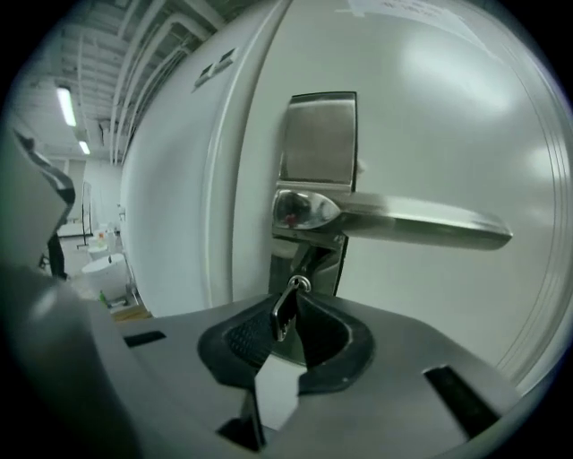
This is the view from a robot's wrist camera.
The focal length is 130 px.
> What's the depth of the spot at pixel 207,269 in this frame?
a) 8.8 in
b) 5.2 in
a
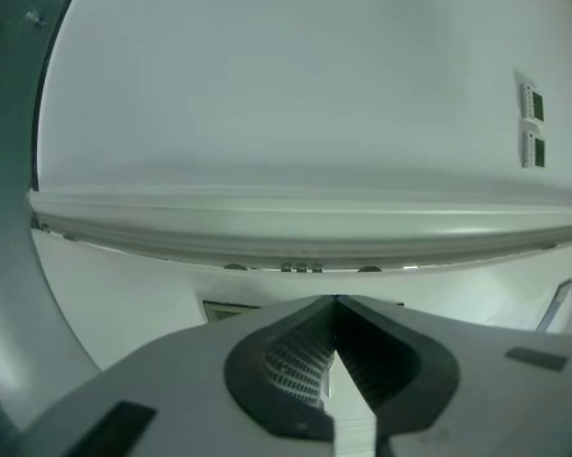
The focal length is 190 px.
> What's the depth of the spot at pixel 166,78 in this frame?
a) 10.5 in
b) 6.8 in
a
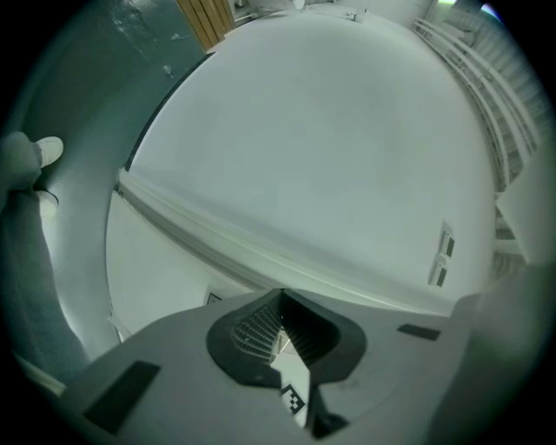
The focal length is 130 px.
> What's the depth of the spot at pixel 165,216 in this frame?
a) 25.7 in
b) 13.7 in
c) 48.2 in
b
